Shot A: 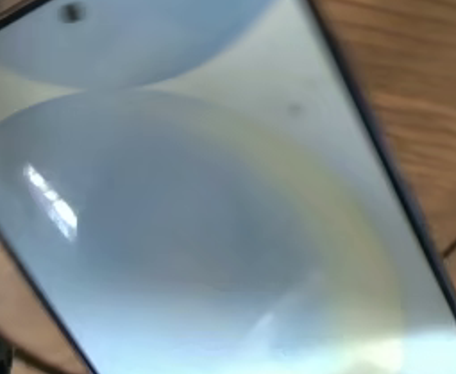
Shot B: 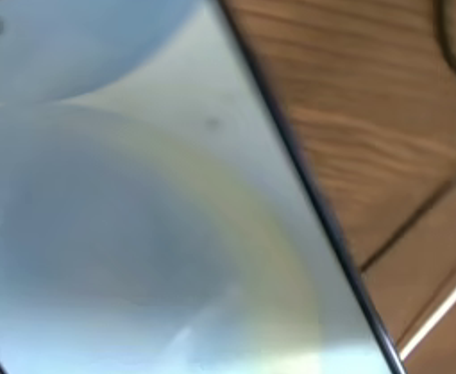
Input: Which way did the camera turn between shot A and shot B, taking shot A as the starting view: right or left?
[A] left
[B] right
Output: [B]
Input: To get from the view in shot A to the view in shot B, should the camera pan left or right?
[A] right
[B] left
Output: [A]
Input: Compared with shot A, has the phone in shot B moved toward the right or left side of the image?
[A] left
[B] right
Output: [A]
